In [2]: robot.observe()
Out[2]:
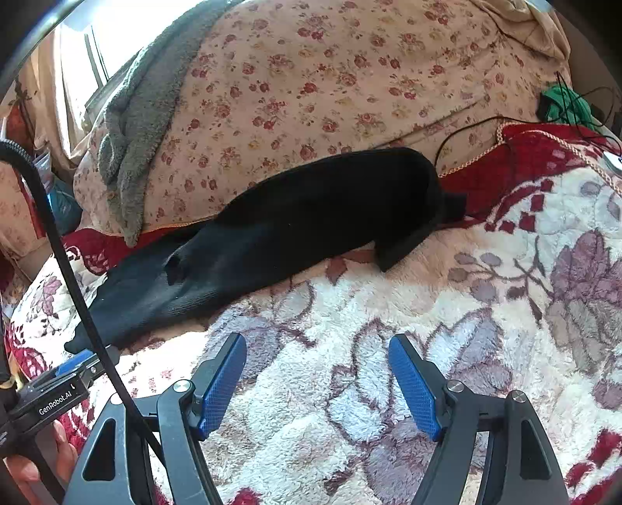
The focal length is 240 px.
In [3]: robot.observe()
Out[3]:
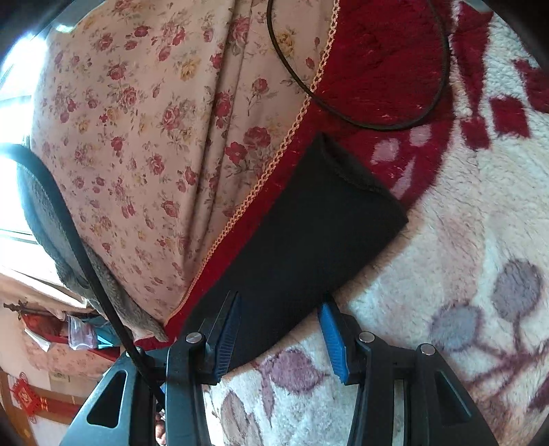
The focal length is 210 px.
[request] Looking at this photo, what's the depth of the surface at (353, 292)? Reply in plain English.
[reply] About 10.1 centimeters.
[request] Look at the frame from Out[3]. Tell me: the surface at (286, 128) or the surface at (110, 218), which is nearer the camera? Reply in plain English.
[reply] The surface at (286, 128) is in front.
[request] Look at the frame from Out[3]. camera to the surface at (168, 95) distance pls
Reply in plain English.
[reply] I'd estimate 16.0 centimeters.
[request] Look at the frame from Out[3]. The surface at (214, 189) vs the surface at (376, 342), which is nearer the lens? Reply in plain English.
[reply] Going with the surface at (376, 342).
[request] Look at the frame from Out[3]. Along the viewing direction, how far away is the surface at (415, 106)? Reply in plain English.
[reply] That's 8.4 centimeters.
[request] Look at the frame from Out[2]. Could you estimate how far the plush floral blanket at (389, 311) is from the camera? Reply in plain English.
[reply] I'd say 18.0 centimeters.
